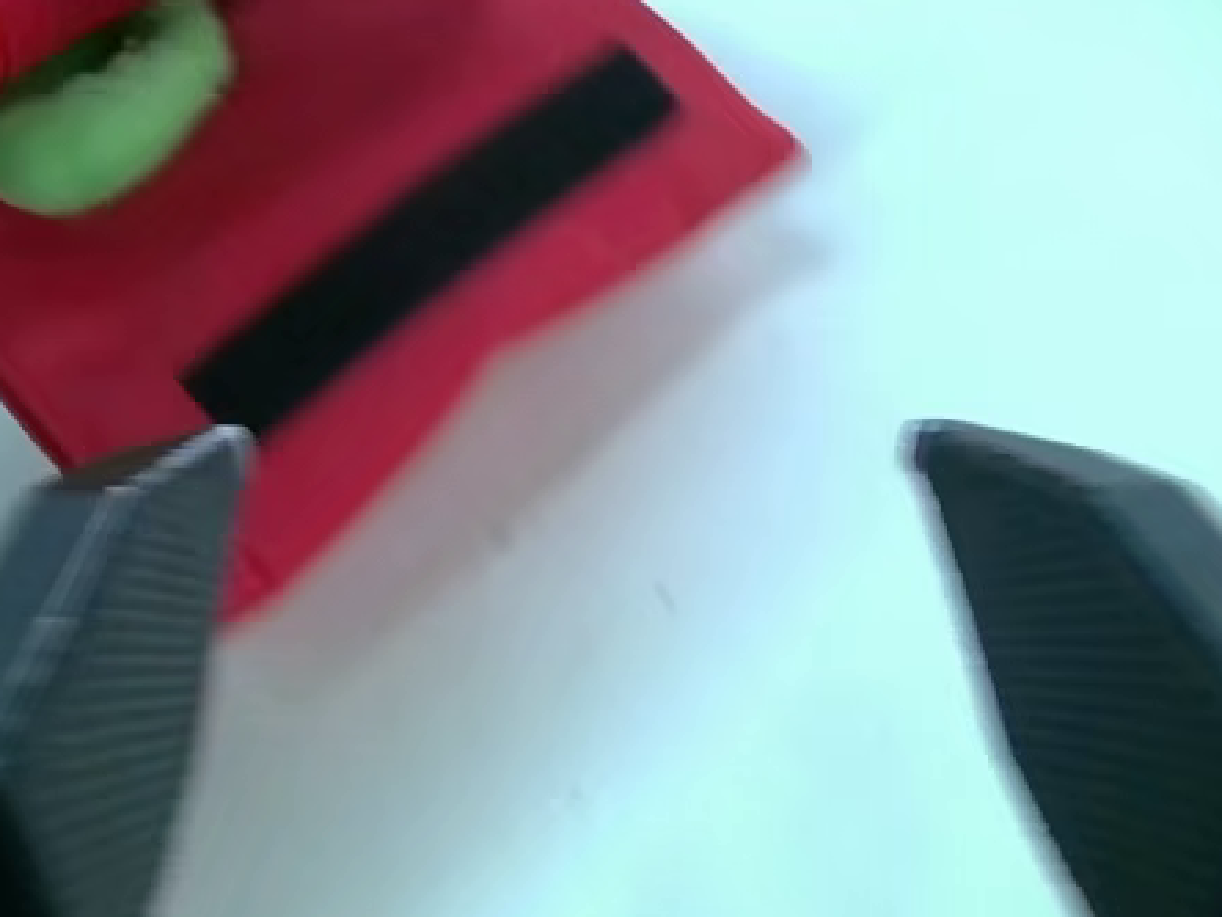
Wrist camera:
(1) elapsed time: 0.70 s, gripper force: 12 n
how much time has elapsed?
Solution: 0.70 s have elapsed.
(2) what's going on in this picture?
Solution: a close-up from a gripper camera shows a red item with a black strip and a green object at the top left, over a pale surface, with dark ridged gripper fingers at both sides.
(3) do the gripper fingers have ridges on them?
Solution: yes, they're ridged
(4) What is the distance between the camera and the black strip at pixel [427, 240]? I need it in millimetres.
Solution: 220 millimeters.
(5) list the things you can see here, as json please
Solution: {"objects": ["red item with a black strip", "green object", "pale surface", "two dark ridged gripper fingers"]}
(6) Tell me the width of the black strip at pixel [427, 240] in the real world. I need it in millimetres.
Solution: 21 millimeters.
